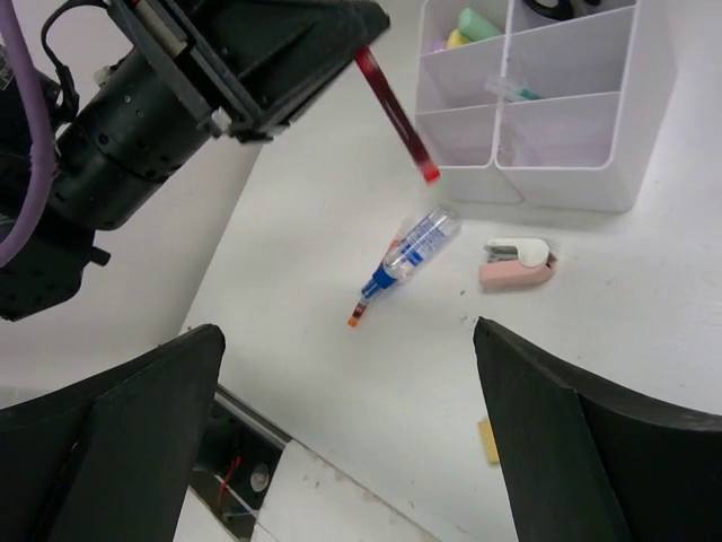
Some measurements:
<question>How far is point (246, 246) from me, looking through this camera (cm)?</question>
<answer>approximately 74.5cm</answer>
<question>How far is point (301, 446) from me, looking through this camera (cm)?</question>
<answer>approximately 49.6cm</answer>
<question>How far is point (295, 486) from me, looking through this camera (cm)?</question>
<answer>approximately 47.9cm</answer>
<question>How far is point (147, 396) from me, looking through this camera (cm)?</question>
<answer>approximately 9.8cm</answer>
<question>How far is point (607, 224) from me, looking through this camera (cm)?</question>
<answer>approximately 36.5cm</answer>
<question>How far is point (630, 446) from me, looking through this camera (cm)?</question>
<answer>approximately 6.3cm</answer>
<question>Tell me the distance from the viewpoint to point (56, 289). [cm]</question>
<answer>approximately 27.5cm</answer>
